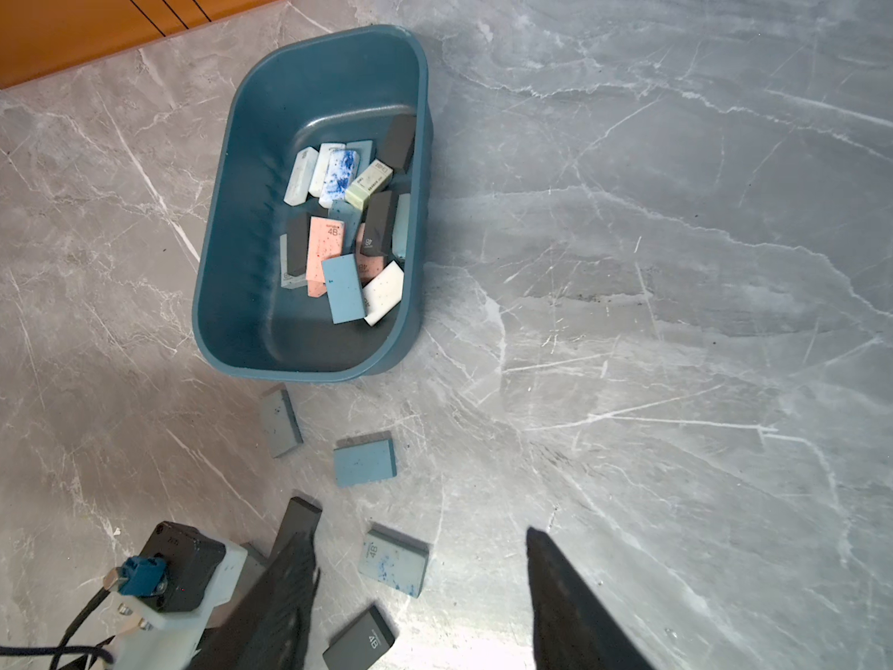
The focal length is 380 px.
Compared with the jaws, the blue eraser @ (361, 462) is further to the left in the image.
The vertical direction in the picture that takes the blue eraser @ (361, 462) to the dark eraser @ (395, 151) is up.
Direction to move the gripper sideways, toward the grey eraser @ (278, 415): left.
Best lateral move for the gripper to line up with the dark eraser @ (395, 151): left.
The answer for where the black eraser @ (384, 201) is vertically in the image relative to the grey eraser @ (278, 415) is up.
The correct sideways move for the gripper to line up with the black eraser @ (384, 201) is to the left.
